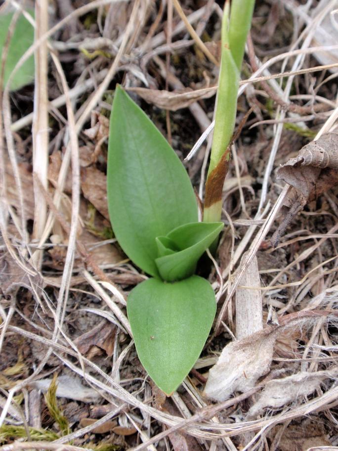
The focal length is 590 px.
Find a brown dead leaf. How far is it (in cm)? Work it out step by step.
Pixel: (173, 96)
Edges: (127, 89), (215, 92)
Size in the image = √((215 − 127)² + (92 − 89)²) = 88 px
Real size ≈ 1.5 cm
Distance = focal length × real size ÷ size in the image = 590 × 1.5 ÷ 88 = 10.1 cm
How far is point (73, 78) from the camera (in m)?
0.106
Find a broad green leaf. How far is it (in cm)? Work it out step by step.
Pixel: (144, 183)
Edges: (118, 87), (157, 275)
Size in the image = √((157 − 118)² + (275 − 87)²) = 192 px
Real size ≈ 3.0 cm
Distance = focal length × real size ÷ size in the image = 590 × 3.0 ÷ 192 = 9.2 cm
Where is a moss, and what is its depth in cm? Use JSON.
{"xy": [56, 408], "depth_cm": 8.2}
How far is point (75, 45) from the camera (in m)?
0.105
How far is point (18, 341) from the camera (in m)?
0.086
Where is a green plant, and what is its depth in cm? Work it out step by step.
Pixel: (159, 245)
Edges: (119, 89), (181, 381)
Size in the image = √((181 − 119)² + (381 − 89)²) = 299 px
Real size ≈ 4.6 cm
Distance = focal length × real size ÷ size in the image = 590 × 4.6 ÷ 299 = 9.1 cm
